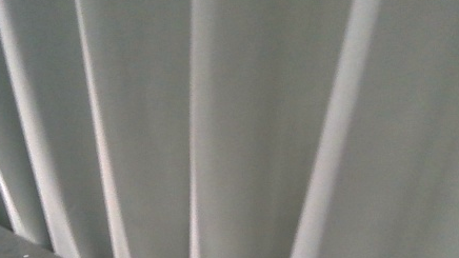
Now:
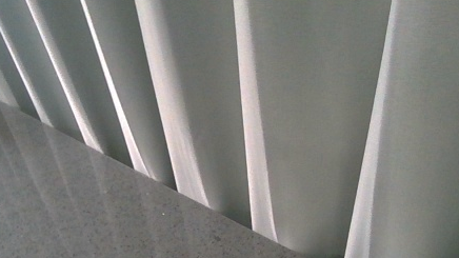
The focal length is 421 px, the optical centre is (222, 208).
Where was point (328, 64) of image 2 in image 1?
[164, 160]
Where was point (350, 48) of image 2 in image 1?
[177, 151]
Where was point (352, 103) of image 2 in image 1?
[183, 188]
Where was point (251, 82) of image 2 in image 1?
[108, 170]
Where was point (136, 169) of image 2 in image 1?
[16, 233]
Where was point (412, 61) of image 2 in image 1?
[207, 167]
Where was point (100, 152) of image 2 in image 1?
out of view
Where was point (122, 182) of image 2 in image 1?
[1, 246]
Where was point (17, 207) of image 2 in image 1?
out of view
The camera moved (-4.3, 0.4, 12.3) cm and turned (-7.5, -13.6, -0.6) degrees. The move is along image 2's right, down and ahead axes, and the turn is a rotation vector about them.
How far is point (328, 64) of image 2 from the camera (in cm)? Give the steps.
Same point in image 1: (164, 160)
Lens distortion: small
Corrected for the turn = (164, 160) rotated by (7.5, 13.6, 0.6) degrees = (265, 103)
Parallax in x = 265 - 328 = -63 px
Pixels from centre = 265 - 222 = 43 px
Depth = (focal length · move right - pixels from centre · move ahead) / parallax = (421 · (-4.3) - 43 · 12.3) / (-63) = (-1810.3 - 528.9) / (-63) = -2339.2 / (-63) = 37.1 cm
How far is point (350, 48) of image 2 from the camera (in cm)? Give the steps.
Same point in image 1: (177, 151)
Lens distortion: small
Corrected for the turn = (177, 151) rotated by (7.5, 13.6, 0.6) degrees = (279, 93)
Parallax in x = 279 - 350 = -71 px
Pixels from centre = 279 - 222 = 57 px
Depth = (focal length · move right - pixels from centre · move ahead) / parallax = (421 · (-4.3) - 57 · 12.3) / (-71) = (-1810.3 - 701.1) / (-71) = -2511.4 / (-71) = 35.4 cm
